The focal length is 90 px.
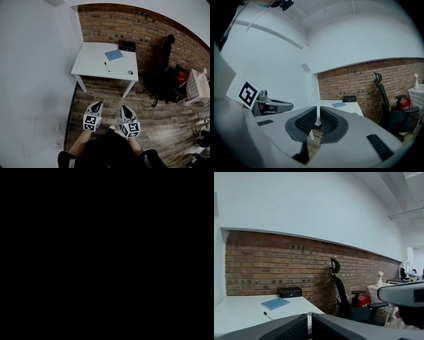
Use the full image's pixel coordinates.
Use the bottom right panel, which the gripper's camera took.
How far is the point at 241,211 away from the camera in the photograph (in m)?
0.68

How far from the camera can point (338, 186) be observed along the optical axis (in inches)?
56.36

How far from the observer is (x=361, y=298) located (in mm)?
1531

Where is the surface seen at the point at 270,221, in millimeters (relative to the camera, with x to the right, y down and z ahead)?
(-460, -346, 832)

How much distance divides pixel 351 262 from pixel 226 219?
1.81 m

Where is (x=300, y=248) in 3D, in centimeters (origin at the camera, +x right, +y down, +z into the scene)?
(-22.5, -10.3, 115.0)

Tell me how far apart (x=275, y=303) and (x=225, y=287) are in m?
0.57

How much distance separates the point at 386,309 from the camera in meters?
1.28

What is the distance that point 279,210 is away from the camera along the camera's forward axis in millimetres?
884

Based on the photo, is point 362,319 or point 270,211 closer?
point 270,211

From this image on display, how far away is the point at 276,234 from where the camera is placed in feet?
3.28

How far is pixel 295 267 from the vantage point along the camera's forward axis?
1.09m

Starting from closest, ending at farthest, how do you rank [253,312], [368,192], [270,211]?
1. [253,312]
2. [270,211]
3. [368,192]

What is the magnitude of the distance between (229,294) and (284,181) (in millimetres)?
1374

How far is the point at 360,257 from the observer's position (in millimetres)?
1821

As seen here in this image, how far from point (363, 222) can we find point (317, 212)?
105.3cm

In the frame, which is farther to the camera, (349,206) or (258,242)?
(349,206)

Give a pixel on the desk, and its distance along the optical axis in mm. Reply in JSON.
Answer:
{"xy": [240, 312], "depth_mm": 446}
